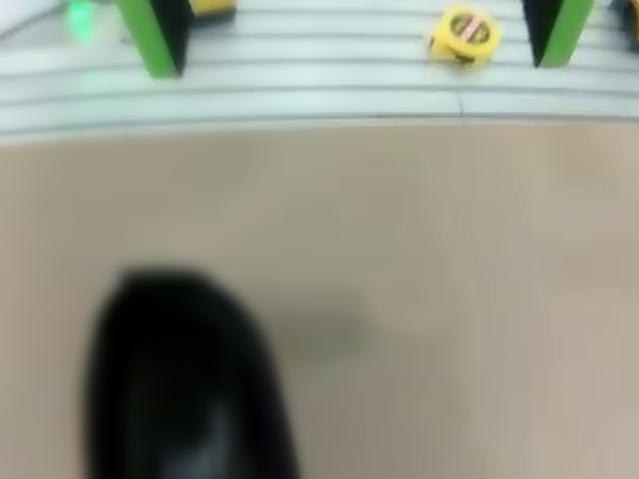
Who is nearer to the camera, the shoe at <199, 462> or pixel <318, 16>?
the shoe at <199, 462>
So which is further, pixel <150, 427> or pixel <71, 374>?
pixel <71, 374>
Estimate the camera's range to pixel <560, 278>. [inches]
12.6 inches
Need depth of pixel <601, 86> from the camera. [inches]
22.6 inches
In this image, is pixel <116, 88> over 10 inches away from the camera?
yes
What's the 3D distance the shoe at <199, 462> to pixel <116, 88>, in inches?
15.8 inches
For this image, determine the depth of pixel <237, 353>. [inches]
7.8 inches
